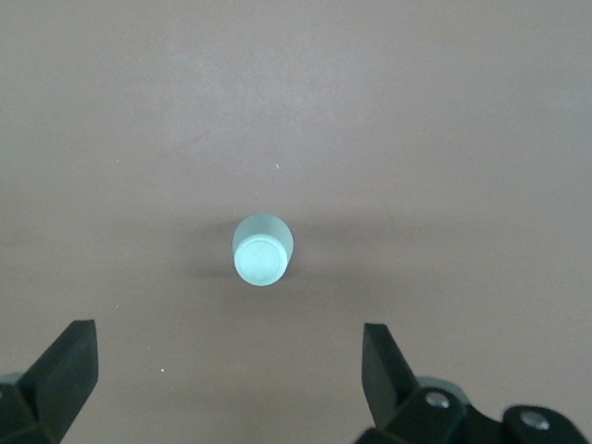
How far do the arm's fingertips sit from the mint cup at (x=263, y=238) in cm? No need to be exact. Number only. -> 31
